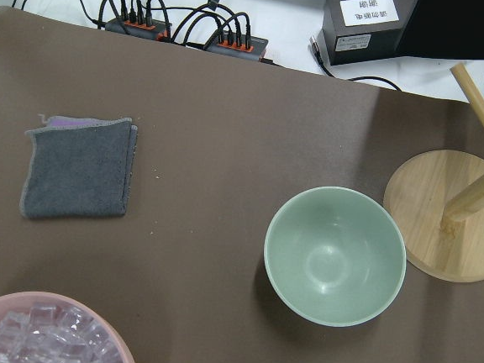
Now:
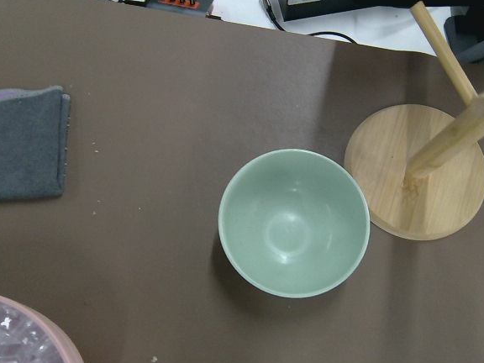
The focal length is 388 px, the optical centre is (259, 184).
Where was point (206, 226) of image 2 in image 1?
[250, 252]
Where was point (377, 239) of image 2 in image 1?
[413, 277]
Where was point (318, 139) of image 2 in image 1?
[359, 178]
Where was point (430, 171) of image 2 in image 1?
[467, 216]
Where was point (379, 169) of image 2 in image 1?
[417, 210]
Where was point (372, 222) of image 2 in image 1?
[408, 260]
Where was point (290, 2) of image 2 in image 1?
[337, 48]
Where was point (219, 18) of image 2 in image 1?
[271, 61]
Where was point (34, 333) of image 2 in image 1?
[98, 336]
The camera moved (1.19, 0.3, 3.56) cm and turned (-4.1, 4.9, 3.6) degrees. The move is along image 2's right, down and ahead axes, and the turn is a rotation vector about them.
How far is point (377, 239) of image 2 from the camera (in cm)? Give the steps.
Same point in image 1: (413, 277)
Lens distortion: small
With the camera's turn undone = (413, 277) rotated by (4.1, -4.9, -3.6) degrees = (378, 237)
Shift in y = 237 - 239 = -2 px, too small to triangulate
Depth ~ 39.8 cm
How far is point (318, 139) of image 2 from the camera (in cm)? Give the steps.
Same point in image 1: (359, 178)
Lens distortion: small
With the camera's turn undone = (359, 178) rotated by (4.1, -4.9, -3.6) degrees = (323, 145)
Shift in y = 145 - 139 = 6 px, too small to triangulate
Depth ~ 42.7 cm
